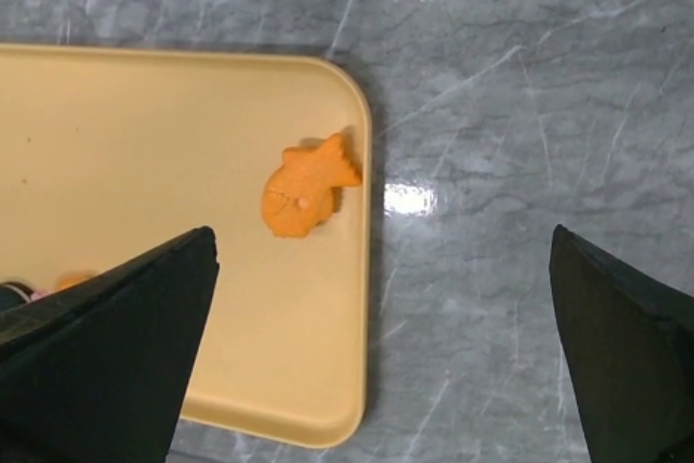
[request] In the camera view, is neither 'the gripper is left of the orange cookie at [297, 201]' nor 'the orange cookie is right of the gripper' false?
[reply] no
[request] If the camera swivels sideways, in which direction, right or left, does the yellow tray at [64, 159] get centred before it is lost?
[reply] left
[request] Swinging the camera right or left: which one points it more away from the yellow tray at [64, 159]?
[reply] right
